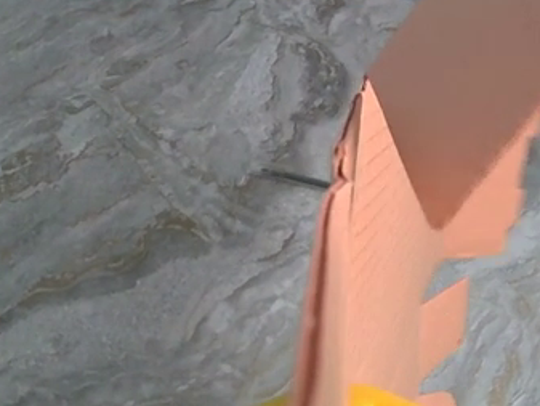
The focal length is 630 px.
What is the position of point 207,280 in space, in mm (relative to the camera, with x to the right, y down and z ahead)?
(-45, 56, 470)

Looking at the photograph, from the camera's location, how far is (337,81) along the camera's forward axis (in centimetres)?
61.3

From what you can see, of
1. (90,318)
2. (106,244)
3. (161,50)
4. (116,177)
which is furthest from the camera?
(161,50)

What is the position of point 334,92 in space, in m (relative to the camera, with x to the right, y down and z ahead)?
(0.062, -0.107, 0.602)

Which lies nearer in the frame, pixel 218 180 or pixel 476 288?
pixel 476 288

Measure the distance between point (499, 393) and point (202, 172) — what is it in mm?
286

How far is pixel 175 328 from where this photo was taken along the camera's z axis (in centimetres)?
44.6

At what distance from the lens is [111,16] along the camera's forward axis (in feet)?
2.06

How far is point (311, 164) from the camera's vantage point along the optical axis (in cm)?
54.7

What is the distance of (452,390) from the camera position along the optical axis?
438 millimetres

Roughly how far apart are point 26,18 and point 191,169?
238 millimetres

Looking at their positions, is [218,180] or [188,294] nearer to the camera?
[188,294]

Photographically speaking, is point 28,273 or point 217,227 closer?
point 28,273

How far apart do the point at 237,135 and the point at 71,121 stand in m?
0.14

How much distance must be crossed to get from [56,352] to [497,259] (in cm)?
34.1

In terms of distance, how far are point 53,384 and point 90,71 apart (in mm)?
288

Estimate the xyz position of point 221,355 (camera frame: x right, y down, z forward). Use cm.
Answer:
(-3.2, 10.4, 43.8)

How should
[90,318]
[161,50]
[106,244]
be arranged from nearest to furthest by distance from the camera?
[90,318] < [106,244] < [161,50]

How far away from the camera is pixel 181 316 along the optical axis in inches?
17.78

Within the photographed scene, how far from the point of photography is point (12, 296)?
44.7 cm

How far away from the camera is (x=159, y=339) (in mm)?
440

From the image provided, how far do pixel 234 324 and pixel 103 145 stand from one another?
0.19 meters

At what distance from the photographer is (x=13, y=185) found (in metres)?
0.50
